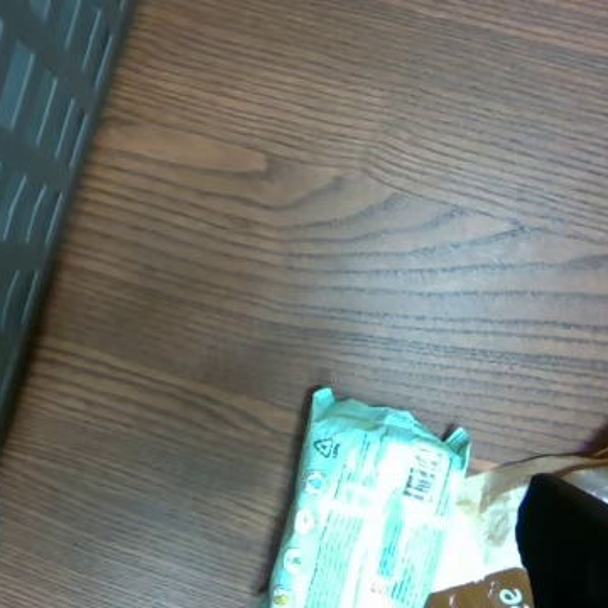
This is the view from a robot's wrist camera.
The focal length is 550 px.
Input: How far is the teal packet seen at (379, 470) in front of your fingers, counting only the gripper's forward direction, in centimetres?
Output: 12.6 centimetres
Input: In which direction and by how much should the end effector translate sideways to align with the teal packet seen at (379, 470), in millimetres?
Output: 62 millimetres to the right
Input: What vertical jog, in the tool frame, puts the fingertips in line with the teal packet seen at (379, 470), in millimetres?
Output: 111 millimetres down
